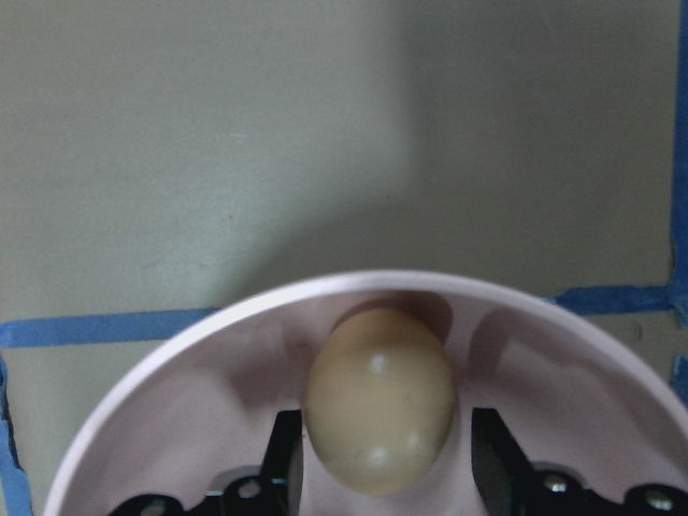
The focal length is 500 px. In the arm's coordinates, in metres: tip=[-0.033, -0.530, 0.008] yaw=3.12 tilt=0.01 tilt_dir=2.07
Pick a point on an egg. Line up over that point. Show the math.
Egg: pixel (378, 403)
Going straight down, the gripper lands at: (385, 438)
Gap right in the picture: about -0.003 m
Gap up in the picture: about 0.020 m
Picture right, in the arm's axes = (cos(yaw), sin(yaw)) = (cos(3.12), sin(3.12)) = (-1.000, 0.022)
Picture up, in the arm's axes = (-sin(yaw), cos(yaw)) = (-0.022, -1.000)
Move = gap right * picture right + gap up * picture up = -0.003 * (-1.000, 0.022) + 0.020 * (-0.022, -1.000) = (0.003, -0.020) m
New position = tip + move = (-0.033, -0.530) + (0.003, -0.020) = (-0.030, -0.550) m
Distance to move = sqrt(0.003^2 + (-0.020)^2) = 0.02022 m
Lined up already (within 0.02 m)? 0.02022 >= 0.02, so no
